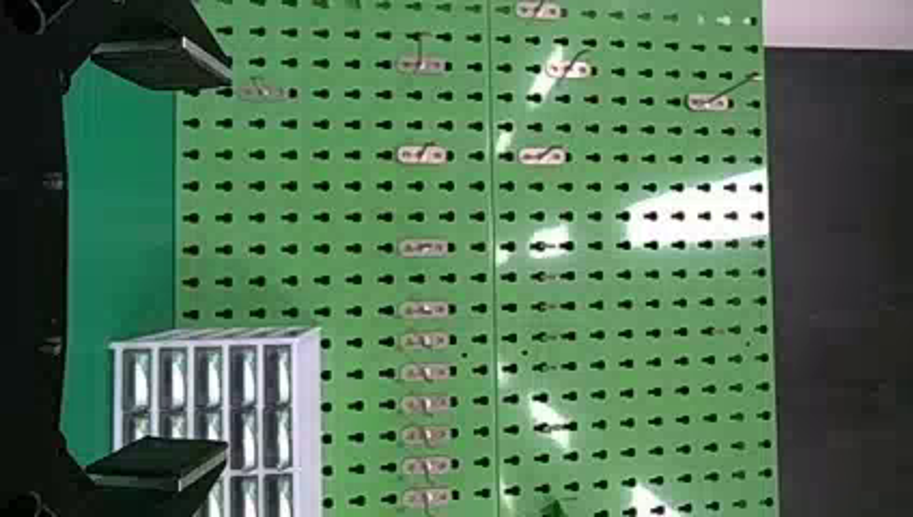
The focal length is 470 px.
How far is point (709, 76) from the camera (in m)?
0.811
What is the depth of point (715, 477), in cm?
79.9
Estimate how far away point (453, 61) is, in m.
0.765
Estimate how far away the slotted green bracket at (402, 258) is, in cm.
78.1
